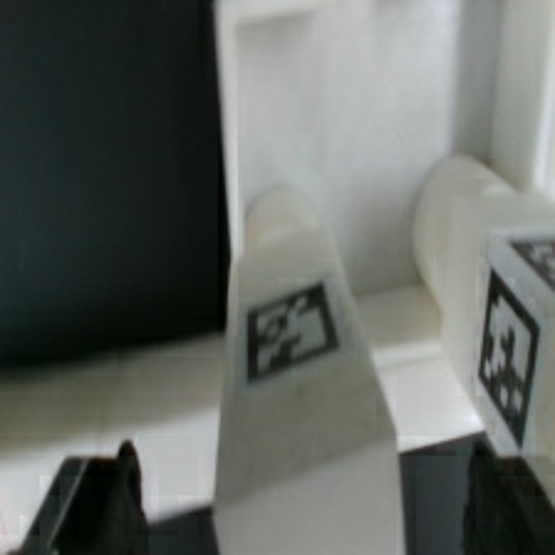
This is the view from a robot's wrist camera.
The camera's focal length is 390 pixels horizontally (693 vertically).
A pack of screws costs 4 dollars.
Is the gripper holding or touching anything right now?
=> A pale piece with a black-and-white marker sits between the dark fingers, but it isn't clear whether they are touching it.
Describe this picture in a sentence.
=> A blurry close-up shows two white pieces with black-and-white square markers next to a white panel with a raised rim, with a dark area on the left and dark gripper fingers at the bottom.
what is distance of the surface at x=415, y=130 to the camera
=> 146 mm
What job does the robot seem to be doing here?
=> Possibly handling or assembling white parts
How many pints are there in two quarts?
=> Four pints
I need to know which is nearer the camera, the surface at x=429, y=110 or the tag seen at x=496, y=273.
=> the tag seen at x=496, y=273
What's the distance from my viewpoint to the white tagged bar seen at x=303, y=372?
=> 83 mm
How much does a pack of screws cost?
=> A pack of screws costs 4 dollars.
